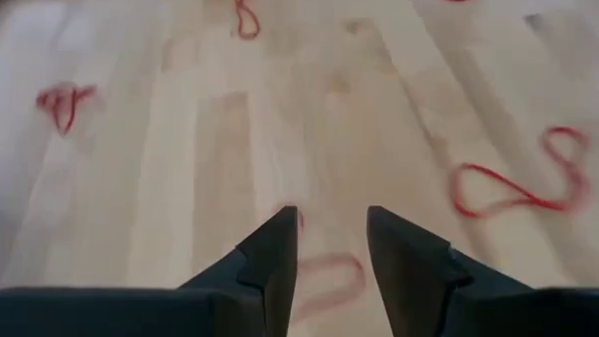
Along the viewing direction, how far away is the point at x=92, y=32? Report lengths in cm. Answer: 39.3 cm
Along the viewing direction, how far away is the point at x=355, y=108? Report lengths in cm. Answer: 28.2 cm
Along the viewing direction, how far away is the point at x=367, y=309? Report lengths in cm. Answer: 19.6 cm
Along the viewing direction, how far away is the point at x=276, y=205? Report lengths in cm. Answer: 24.1 cm
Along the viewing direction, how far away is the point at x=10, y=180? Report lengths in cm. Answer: 28.4 cm
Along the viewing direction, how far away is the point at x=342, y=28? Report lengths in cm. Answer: 34.1 cm
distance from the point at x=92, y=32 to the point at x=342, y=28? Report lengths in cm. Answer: 30.0 cm
